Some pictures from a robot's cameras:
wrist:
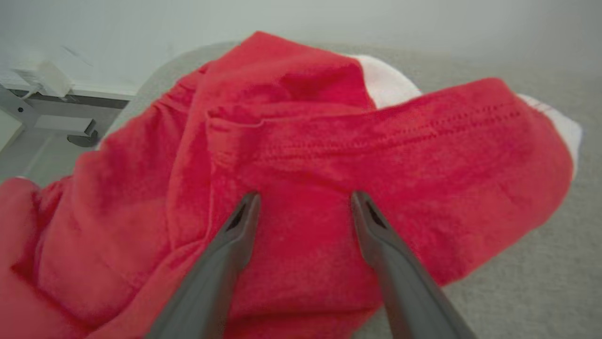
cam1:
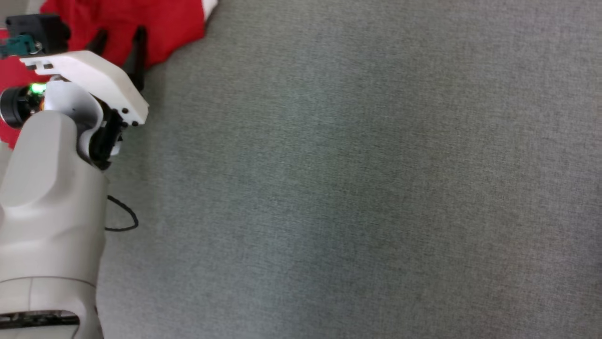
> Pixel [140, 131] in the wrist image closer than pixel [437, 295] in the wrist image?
no
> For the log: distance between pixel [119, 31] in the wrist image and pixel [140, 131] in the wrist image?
0.579 m
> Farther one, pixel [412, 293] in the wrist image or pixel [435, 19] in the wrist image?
pixel [435, 19] in the wrist image
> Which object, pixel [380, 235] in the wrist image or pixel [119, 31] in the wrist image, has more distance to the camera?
pixel [119, 31] in the wrist image
